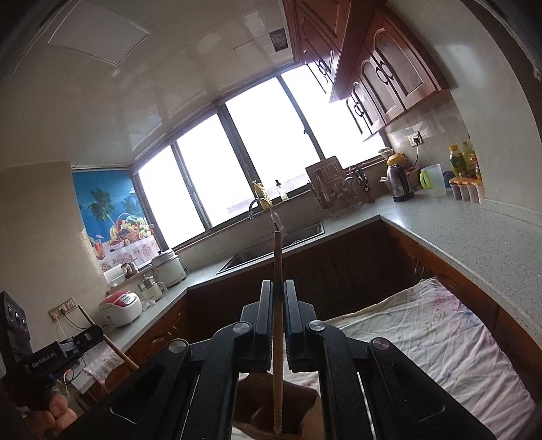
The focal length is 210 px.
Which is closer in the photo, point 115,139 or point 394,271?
point 394,271

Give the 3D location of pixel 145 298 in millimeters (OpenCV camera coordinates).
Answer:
(-1021, 521, 1347)

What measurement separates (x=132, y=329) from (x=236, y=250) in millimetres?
1196

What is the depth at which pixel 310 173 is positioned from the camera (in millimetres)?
1604

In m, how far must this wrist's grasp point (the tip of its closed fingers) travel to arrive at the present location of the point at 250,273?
1.22

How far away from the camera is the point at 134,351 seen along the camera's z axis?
0.81 m

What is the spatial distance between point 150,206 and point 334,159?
2.12 m

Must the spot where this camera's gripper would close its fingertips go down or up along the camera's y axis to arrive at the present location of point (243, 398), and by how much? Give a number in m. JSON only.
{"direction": "down", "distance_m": 0.227}

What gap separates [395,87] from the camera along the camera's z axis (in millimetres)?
671

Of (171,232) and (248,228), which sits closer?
(248,228)

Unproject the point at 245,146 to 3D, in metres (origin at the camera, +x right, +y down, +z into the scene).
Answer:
(-0.295, -0.839, 1.903)

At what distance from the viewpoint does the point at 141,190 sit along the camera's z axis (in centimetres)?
214.5

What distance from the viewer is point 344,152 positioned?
5.686ft

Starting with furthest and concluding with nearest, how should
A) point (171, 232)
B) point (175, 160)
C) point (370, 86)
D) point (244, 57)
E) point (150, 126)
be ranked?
point (171, 232), point (175, 160), point (150, 126), point (244, 57), point (370, 86)

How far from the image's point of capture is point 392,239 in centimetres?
102.9

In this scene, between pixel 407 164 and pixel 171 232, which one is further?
pixel 171 232

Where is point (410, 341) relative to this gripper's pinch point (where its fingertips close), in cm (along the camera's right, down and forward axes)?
(28.5, 19.4, 19.8)

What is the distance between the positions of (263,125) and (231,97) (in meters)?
0.47

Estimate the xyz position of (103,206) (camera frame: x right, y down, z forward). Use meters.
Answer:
(-1.732, -0.263, 1.569)

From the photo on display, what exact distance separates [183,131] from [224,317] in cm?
191.5

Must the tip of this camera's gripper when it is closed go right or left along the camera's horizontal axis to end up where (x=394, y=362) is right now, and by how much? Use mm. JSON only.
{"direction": "right", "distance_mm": 42}

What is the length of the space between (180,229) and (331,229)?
1.73 m

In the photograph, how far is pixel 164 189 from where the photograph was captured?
214.8 cm

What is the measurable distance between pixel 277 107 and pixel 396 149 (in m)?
1.18

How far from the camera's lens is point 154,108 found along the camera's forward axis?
1377 mm

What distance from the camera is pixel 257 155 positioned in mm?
1901

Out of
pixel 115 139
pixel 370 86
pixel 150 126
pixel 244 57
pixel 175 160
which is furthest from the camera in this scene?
pixel 175 160
